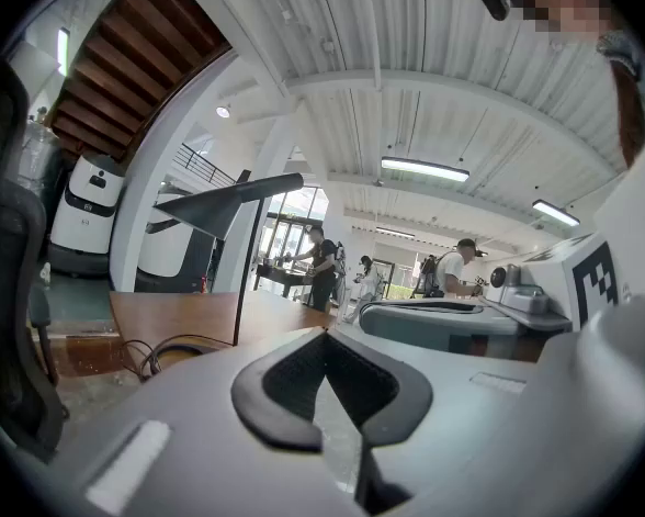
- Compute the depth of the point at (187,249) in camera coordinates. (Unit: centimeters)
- Around 134 centimeters.
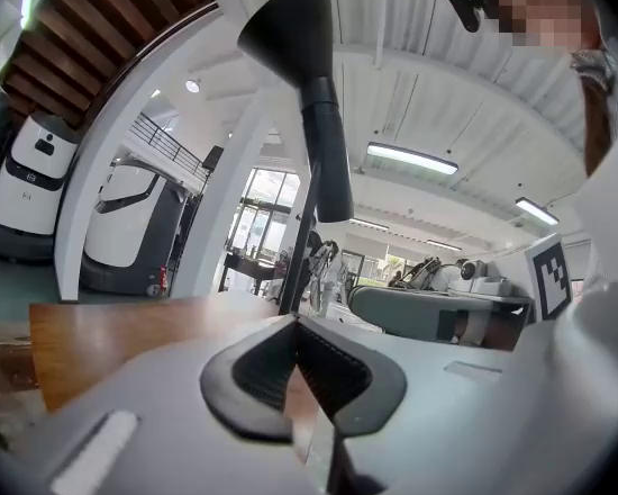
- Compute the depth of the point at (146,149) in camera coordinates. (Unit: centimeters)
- Around 370 centimeters.
